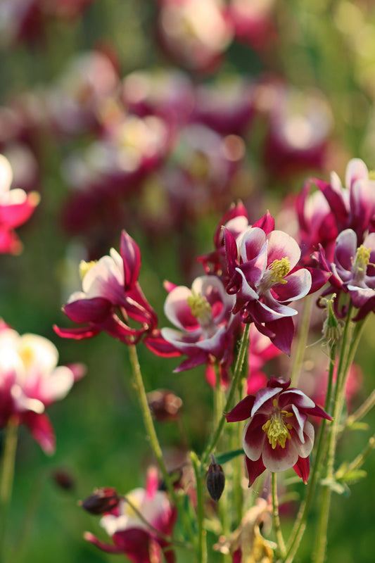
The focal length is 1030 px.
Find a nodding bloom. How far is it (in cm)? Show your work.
Location: (267, 281)
Opposite edges: (252, 226), (286, 352)
Size in pixels = sqrt((286 - 252)^2 + (352 - 226)^2) = 131 px
True size ≈ 6.0 cm
Depth = focal length * true size / size in pixels = 1030 * 6.0 / 131 = 47.2 cm
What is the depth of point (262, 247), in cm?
46.4
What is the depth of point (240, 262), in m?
0.482
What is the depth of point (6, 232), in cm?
63.0
